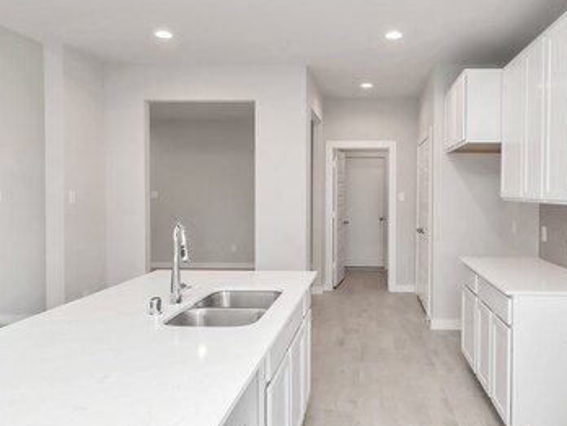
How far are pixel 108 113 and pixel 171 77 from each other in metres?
0.74

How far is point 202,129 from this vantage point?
28.1 ft

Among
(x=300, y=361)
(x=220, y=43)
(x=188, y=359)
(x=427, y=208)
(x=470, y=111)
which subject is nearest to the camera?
(x=188, y=359)

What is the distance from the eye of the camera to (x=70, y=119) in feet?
15.3

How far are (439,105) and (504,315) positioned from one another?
8.48ft

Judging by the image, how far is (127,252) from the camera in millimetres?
5166

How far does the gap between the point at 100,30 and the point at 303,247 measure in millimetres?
2538

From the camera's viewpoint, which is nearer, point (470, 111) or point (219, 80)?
point (470, 111)

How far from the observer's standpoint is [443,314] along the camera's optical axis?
15.2 ft

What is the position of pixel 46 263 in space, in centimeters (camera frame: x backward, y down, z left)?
(-475, 44, 209)

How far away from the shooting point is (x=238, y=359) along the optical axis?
1.54 metres

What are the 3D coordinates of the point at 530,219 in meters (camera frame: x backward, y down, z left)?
(-3.85, 0.05, -2.08)

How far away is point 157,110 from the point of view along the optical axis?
25.9 ft

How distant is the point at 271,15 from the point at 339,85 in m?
2.32

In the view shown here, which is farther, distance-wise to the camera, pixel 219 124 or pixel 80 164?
pixel 219 124

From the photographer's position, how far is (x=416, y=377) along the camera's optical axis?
139 inches

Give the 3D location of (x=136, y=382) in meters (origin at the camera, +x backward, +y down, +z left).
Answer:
(-1.39, 0.45, 0.38)

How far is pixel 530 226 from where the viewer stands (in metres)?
3.84

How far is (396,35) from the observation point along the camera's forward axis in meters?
3.74

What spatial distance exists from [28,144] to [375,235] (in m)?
5.19

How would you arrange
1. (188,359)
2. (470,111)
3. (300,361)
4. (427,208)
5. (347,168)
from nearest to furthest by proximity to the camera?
(188,359) → (300,361) → (470,111) → (427,208) → (347,168)

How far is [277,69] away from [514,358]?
3.46m
